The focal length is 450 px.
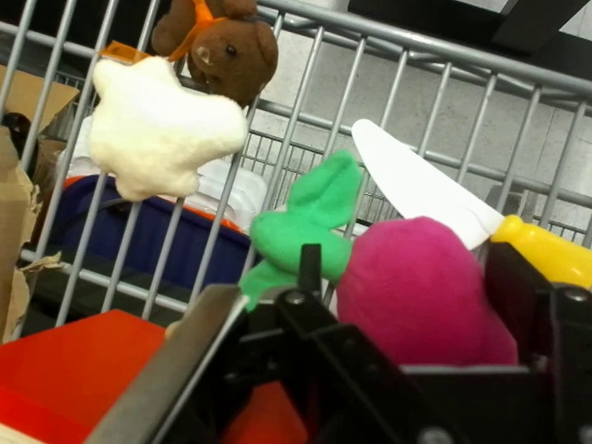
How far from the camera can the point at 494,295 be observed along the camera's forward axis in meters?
0.156

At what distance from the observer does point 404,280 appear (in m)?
0.168

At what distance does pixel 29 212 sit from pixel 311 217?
14.4 cm

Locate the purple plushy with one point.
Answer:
[422, 296]

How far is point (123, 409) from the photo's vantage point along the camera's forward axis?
3.43 inches

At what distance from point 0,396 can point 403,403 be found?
108 millimetres

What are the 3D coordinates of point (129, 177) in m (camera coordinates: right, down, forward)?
(-0.071, -0.019, 0.198)

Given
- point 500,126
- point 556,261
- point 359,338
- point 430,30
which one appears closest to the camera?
point 359,338

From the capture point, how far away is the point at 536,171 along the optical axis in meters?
0.872

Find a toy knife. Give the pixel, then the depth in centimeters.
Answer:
(557, 256), 17.7 centimeters

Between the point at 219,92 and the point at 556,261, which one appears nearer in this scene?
the point at 556,261

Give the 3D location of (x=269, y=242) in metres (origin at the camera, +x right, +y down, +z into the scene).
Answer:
(-0.010, 0.008, 0.186)

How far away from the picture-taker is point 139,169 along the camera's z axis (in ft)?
0.642

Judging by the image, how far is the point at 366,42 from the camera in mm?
212

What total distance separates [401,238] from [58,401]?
124mm

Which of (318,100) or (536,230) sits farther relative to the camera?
(318,100)

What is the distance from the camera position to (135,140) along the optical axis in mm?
191

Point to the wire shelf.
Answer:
[489, 66]

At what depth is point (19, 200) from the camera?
0.228 metres

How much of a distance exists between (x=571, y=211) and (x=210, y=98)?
883mm
